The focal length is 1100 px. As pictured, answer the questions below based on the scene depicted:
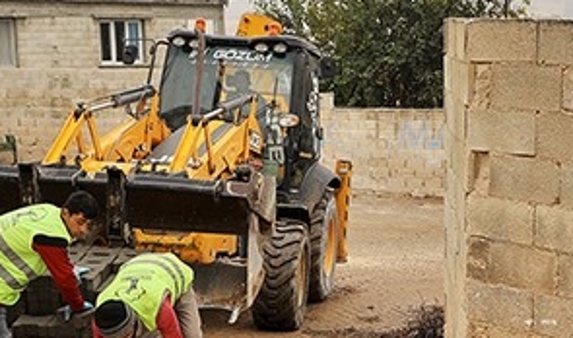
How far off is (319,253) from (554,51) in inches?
208

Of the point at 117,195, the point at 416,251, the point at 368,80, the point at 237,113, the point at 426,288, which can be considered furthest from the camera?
the point at 368,80

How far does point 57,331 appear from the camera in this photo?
24.8 ft

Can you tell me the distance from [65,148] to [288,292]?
215cm

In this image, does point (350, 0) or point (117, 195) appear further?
point (350, 0)

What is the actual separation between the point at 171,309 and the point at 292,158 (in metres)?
4.00

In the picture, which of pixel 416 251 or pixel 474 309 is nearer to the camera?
pixel 474 309

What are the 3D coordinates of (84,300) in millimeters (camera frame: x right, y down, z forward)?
(-1331, 875, 7490)

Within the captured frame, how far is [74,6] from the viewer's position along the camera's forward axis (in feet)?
88.5

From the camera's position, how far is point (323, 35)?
2462 cm

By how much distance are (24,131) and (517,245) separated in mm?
16796

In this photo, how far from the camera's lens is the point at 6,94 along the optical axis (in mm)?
21431

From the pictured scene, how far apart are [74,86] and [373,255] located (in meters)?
8.90

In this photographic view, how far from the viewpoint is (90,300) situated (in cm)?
755

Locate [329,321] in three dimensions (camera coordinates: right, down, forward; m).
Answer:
(0.40, 1.45, 10.47)

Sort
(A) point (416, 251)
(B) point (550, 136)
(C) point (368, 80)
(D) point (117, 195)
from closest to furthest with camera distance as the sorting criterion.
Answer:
(B) point (550, 136) → (D) point (117, 195) → (A) point (416, 251) → (C) point (368, 80)

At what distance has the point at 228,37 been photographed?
10988 mm

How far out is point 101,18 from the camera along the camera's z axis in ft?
89.6

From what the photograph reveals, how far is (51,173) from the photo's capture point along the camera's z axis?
8.53 meters

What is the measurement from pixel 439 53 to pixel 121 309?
55.2 ft

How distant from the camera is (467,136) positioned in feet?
19.8

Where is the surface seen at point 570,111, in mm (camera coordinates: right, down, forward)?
(1443, -298, 5558)
